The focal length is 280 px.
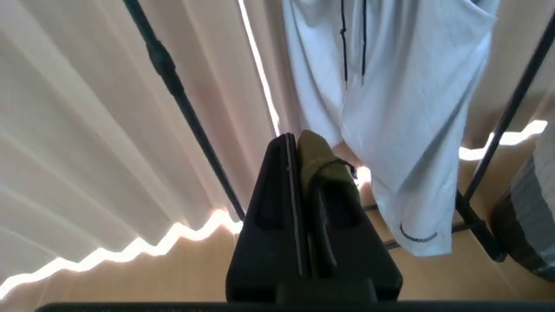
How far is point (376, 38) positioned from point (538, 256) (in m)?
0.77

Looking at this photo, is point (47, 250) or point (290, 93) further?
point (47, 250)

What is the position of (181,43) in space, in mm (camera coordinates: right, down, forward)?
(-191, -222, 559)

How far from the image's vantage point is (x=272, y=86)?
681 millimetres

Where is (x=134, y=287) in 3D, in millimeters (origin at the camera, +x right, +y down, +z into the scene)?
(-515, 478, 1007)

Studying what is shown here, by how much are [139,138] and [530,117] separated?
1.15 m

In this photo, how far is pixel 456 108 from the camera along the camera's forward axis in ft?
1.20

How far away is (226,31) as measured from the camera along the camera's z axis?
0.56 metres

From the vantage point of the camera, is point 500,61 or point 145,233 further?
point 145,233

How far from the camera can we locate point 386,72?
1.384ft

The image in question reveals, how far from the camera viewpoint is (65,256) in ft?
3.46

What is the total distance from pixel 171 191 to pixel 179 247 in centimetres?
32.2

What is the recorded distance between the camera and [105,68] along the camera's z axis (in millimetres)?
567

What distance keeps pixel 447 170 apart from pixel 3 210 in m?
1.14

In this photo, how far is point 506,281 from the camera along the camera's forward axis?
2.672 feet

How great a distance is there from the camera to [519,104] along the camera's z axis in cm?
63.3

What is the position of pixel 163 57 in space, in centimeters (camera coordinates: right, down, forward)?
(-17.9, -15.3, 44.0)

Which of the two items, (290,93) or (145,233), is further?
(145,233)

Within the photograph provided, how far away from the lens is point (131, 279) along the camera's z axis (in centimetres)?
103.0

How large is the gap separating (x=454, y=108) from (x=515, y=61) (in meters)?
0.54

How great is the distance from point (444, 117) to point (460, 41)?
0.371ft
